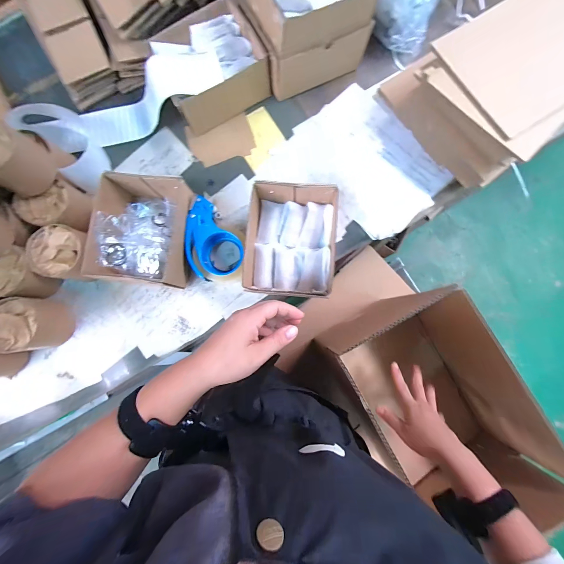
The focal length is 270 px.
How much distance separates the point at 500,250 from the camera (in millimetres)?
1274

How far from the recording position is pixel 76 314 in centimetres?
51.3

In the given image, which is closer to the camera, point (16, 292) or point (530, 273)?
point (16, 292)

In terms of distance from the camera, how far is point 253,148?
0.555 meters

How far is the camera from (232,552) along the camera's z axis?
0.142 m

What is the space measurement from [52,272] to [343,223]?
52.8 cm

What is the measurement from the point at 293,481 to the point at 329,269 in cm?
32.4

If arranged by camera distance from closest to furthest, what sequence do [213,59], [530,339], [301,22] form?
[301,22] → [213,59] → [530,339]

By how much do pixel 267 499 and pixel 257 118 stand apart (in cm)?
61.7

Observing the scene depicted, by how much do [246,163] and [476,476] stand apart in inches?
24.94

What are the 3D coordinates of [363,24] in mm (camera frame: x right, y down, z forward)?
(145, -459, 476)

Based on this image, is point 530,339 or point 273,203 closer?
point 273,203

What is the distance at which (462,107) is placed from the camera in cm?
44.5

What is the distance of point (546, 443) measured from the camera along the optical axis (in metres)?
0.408

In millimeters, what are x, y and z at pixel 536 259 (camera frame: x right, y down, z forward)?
(1173, -105, 1233)

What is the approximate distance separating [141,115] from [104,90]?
81 millimetres

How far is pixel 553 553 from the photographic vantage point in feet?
0.956

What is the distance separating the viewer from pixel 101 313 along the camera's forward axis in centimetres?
51.4

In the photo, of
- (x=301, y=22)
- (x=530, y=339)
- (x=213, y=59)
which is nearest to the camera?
(x=301, y=22)

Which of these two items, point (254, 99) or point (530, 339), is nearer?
point (254, 99)

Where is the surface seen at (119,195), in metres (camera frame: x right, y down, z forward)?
(-0.308, -0.164, 0.507)

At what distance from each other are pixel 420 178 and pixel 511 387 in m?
0.399

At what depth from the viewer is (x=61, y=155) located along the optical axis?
50.7 centimetres
